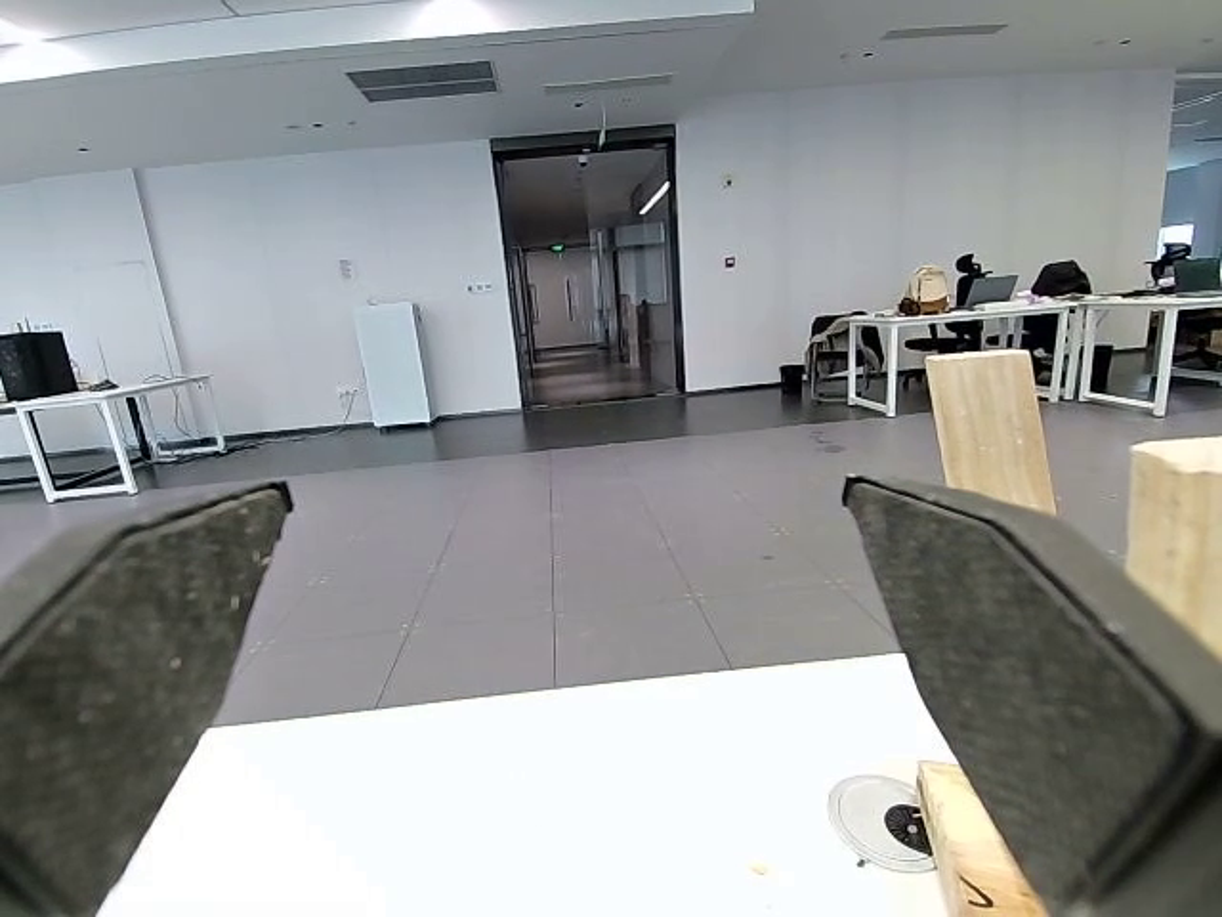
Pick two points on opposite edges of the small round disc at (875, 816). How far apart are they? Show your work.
Real span ≈ 5.6 cm
Endpoints: (866, 775), (888, 870)
Apparent span = √((888 - 866)² + (870 - 775)²) = 98 px
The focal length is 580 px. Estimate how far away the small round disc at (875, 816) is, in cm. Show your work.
Distance from the camera = focal length · real span / apparent span = 580 · 5.6 / 98 = 33.1 cm
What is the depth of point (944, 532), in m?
0.071
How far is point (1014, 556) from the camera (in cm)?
6.1
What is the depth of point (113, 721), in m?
0.061
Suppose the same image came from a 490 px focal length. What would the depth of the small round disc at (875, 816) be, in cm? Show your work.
Distance from the camera = focal length · real span / apparent span = 490 · 5.6 / 98 = 28.0 cm
